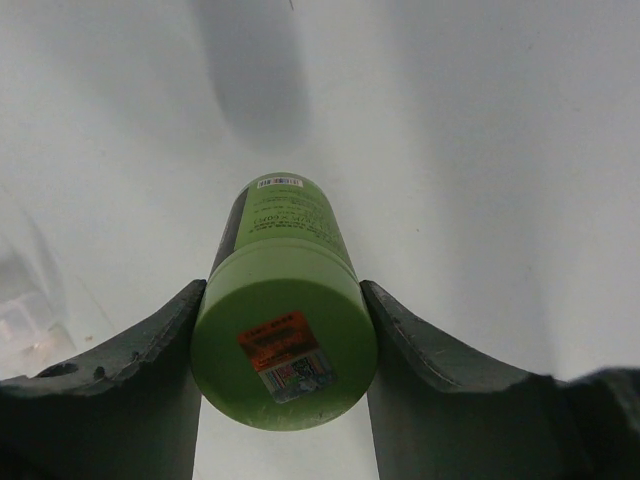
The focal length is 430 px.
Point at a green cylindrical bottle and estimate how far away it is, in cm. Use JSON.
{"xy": [285, 349], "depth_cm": 10.7}
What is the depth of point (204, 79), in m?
0.240
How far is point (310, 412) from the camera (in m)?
0.115
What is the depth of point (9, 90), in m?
0.247
